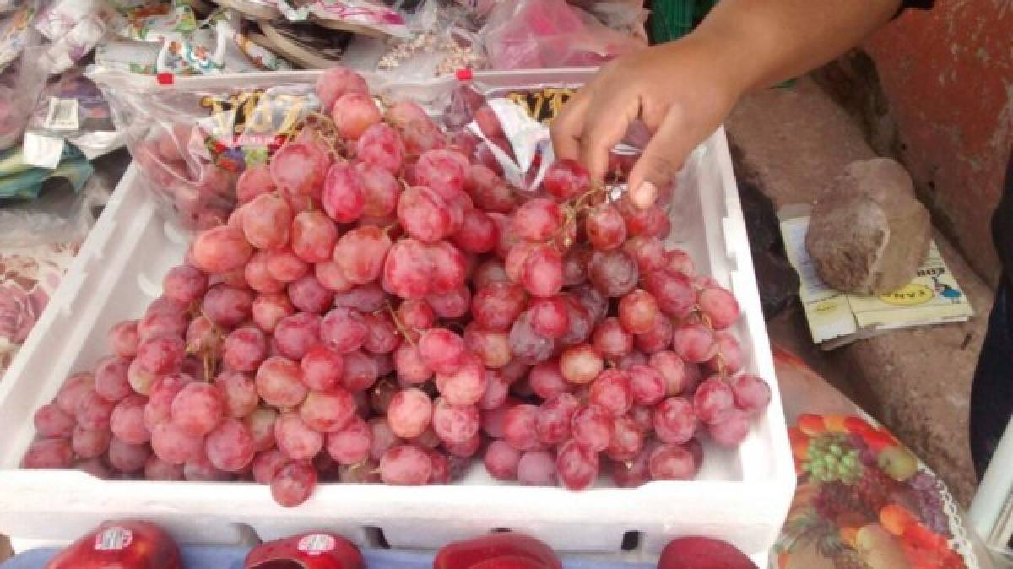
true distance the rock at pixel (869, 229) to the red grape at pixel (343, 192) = 55.1 centimetres
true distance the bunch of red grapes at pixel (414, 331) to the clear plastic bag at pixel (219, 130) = 21.4 centimetres
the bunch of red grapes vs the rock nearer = The bunch of red grapes
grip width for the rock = 8.9 centimetres
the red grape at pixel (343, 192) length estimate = 2.5 centimetres
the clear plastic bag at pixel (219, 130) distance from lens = 74.2 centimetres
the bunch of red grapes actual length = 30.8 centimetres
